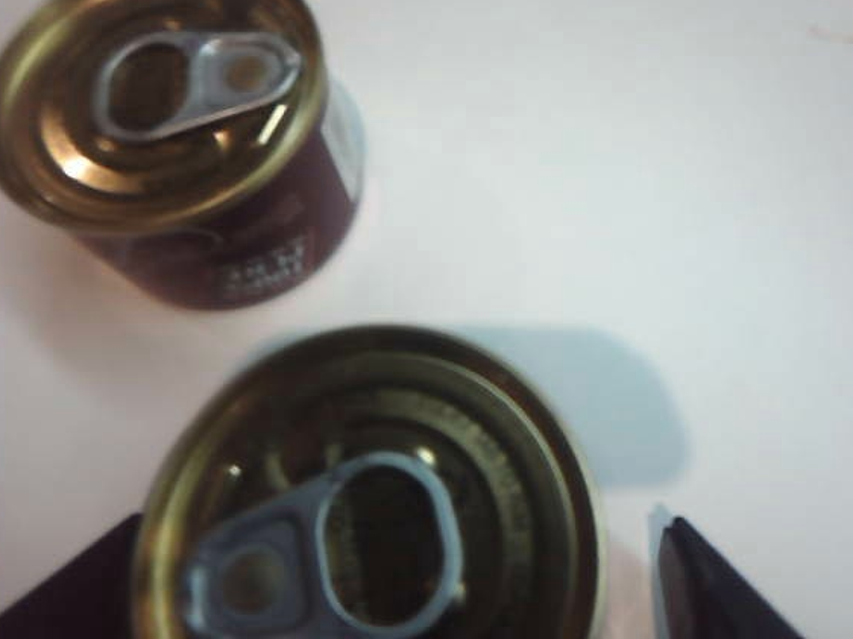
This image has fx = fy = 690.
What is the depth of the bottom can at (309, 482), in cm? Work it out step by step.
True size ≈ 5.2 cm
Edges: (155, 482), (589, 482)
Size in pixels = 589 − 155 = 434 px
Distance = focal length × true size / size in pixels = 690 × 5.2 / 434 = 8.3 cm
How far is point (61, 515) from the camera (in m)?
0.120
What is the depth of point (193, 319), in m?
0.134
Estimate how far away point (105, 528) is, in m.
0.119
